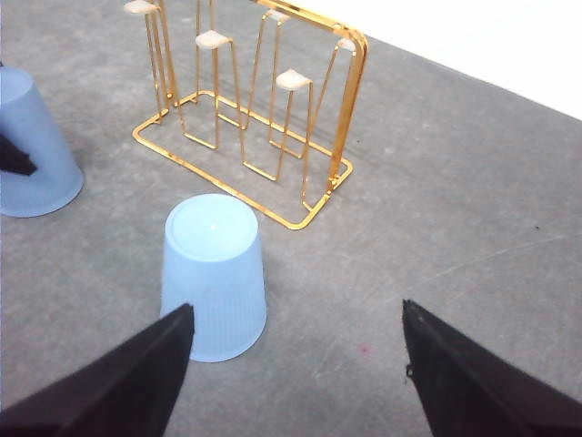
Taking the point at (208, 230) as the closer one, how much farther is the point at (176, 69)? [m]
0.319 metres behind.
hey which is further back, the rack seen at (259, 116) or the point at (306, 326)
Probably the rack seen at (259, 116).
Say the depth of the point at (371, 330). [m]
Close to 0.343 metres.
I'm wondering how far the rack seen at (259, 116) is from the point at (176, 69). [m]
That's roughly 0.152 metres.
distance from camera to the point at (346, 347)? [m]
The depth is 0.330 metres.
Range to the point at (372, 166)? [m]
Maybe 0.486 metres.
